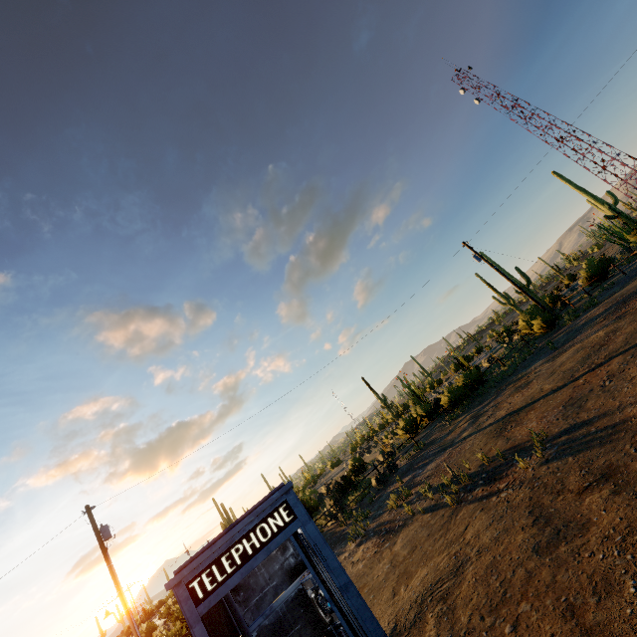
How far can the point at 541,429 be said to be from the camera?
7.93 meters

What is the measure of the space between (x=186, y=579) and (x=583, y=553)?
14.8 ft

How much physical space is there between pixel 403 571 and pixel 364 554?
304cm

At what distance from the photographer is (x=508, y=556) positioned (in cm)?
471

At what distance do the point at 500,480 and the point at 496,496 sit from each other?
686mm

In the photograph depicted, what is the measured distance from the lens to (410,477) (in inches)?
534

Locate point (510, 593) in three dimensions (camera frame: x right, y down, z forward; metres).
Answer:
(2.46, 3.54, 4.09)

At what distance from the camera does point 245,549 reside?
227 centimetres

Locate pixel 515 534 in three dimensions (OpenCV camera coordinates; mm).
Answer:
(3112, 3428, 5043)

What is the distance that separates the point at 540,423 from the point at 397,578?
5190mm

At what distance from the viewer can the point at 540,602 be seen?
364cm

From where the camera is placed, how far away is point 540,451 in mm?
6551

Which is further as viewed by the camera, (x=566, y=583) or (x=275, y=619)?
(x=566, y=583)

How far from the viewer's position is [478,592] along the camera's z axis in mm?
4547

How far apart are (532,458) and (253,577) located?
653 centimetres

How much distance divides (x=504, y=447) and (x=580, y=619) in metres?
6.21

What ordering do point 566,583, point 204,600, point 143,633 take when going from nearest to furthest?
point 204,600
point 566,583
point 143,633

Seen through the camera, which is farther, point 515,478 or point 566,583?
point 515,478

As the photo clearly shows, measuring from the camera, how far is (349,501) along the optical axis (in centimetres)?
1809

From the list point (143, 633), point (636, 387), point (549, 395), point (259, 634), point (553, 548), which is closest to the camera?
point (259, 634)

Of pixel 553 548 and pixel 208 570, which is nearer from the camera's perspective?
pixel 208 570

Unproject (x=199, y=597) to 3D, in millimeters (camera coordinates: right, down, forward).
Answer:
(-794, 1864, 2127)

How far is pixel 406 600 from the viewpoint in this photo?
5688mm
